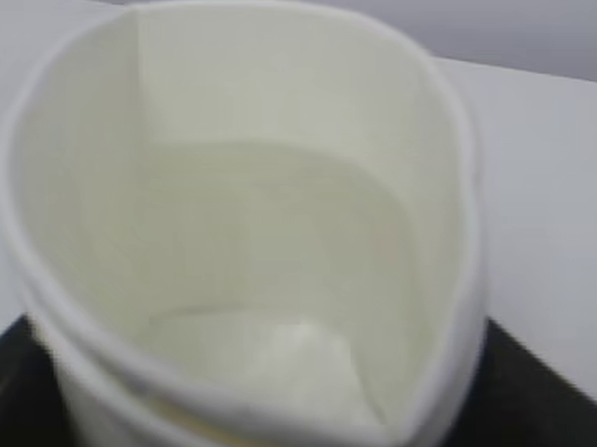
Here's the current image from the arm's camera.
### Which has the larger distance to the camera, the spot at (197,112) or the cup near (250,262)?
The cup near (250,262).

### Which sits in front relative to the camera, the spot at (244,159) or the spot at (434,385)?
The spot at (434,385).

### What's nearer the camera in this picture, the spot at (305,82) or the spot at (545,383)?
The spot at (545,383).

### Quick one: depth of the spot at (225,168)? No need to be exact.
14 cm.

